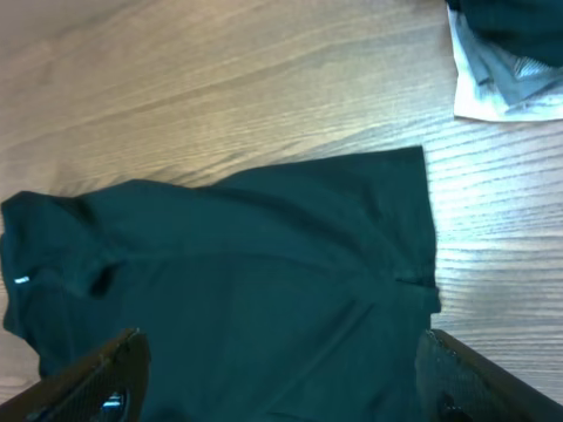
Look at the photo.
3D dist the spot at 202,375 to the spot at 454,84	0.412 m
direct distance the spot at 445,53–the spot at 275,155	0.201 m
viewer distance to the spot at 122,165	0.526 m
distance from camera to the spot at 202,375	0.440 m
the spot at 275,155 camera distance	0.433 m
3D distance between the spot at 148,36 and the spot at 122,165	0.184 m
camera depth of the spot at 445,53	0.369 m
